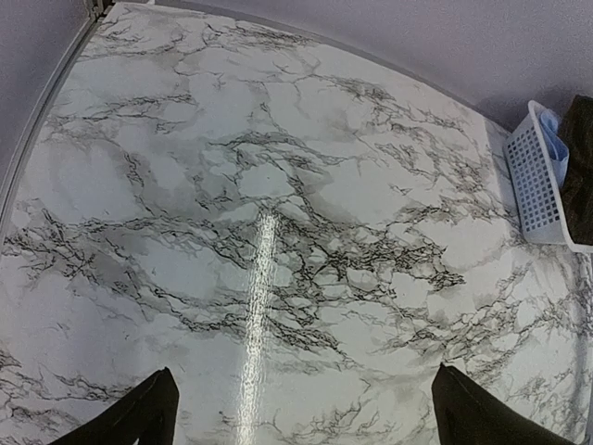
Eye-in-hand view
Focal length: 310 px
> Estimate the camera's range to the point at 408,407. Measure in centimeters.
31 cm
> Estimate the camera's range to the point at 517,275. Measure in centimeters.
43 cm
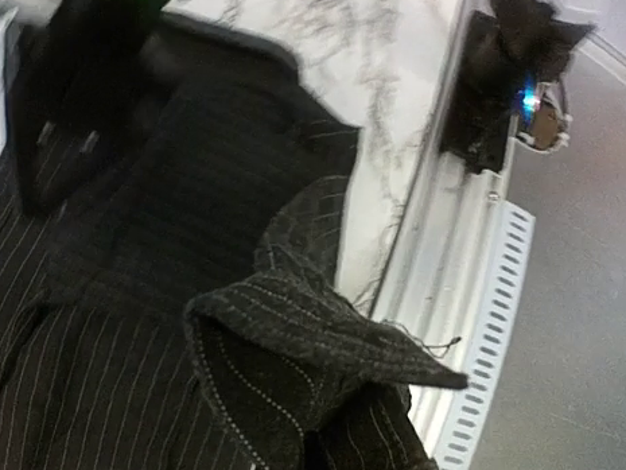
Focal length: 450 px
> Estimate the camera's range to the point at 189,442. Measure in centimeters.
28 cm
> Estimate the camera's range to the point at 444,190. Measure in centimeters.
38 cm
